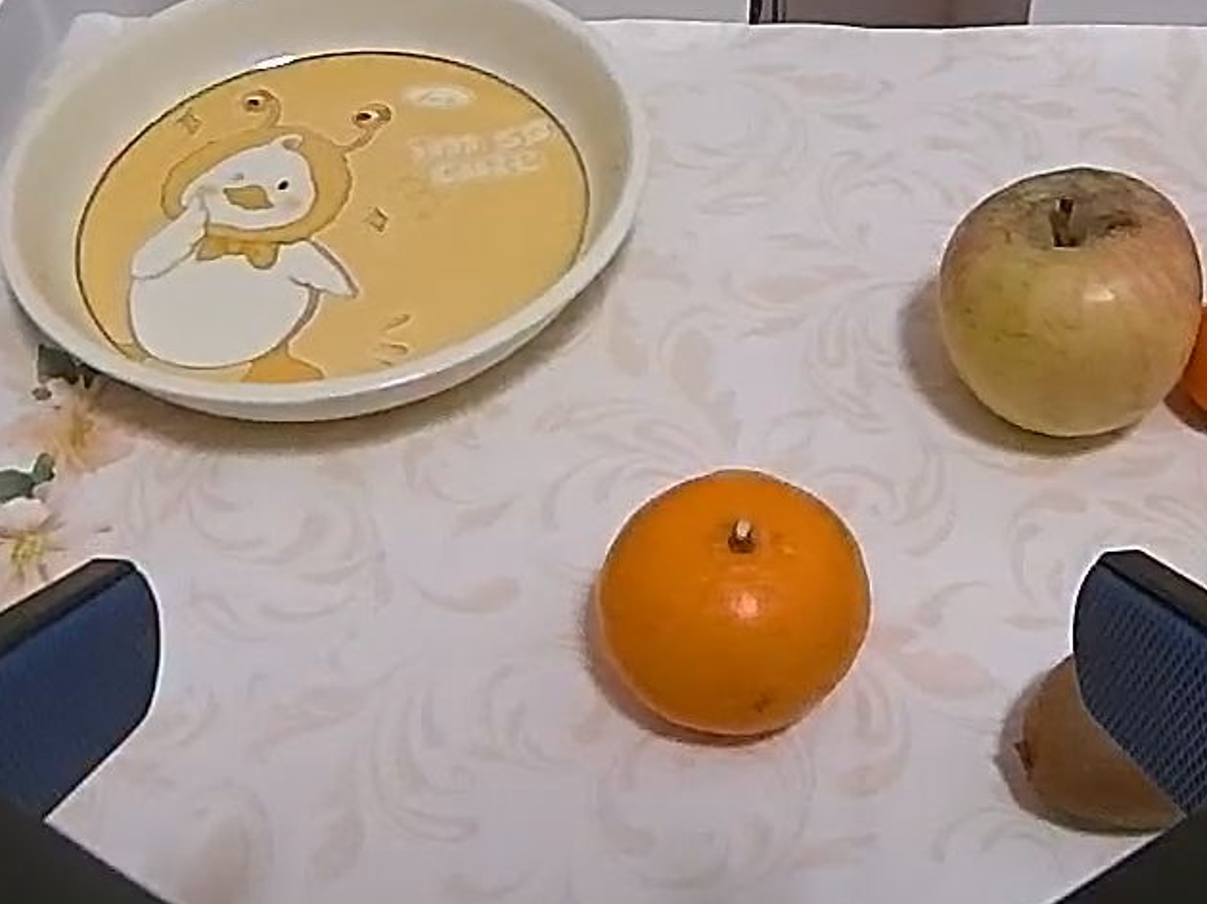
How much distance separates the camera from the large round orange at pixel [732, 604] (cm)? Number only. 29.1
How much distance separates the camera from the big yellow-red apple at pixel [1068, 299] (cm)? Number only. 33.7
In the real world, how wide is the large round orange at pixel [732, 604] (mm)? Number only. 58
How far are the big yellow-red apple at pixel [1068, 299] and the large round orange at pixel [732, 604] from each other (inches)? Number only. 4.5
